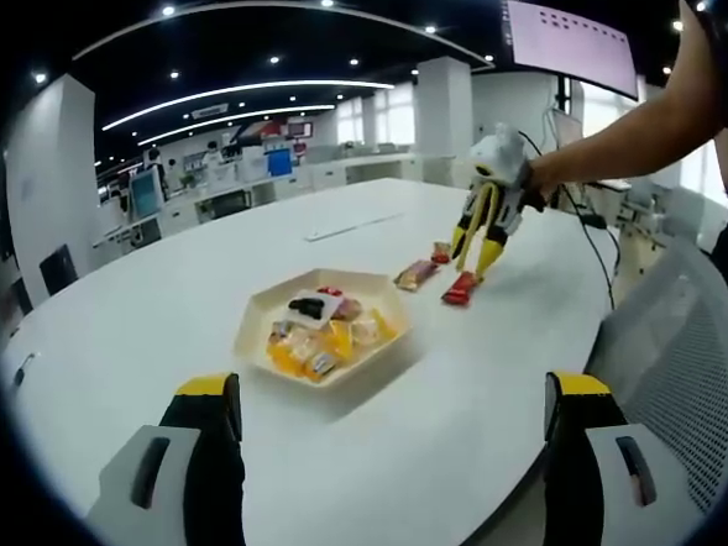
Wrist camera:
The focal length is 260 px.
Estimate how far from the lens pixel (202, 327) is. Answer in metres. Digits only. 0.341
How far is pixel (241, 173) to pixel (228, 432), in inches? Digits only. 105.0
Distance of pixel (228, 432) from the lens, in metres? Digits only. 0.069
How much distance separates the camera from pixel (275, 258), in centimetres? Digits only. 54.4
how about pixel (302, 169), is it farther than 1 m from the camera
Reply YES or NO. YES
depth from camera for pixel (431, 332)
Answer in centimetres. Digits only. 30.3
